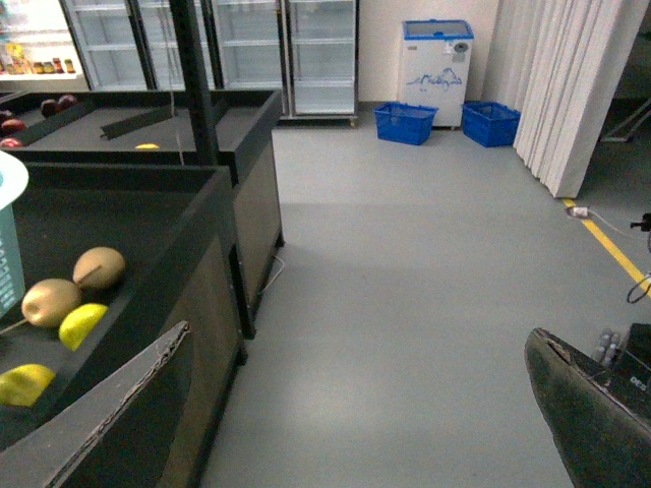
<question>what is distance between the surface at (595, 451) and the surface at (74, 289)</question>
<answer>80 centimetres</answer>
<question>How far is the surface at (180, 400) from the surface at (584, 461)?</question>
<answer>9 centimetres</answer>
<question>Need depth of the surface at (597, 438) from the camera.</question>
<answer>8 centimetres</answer>
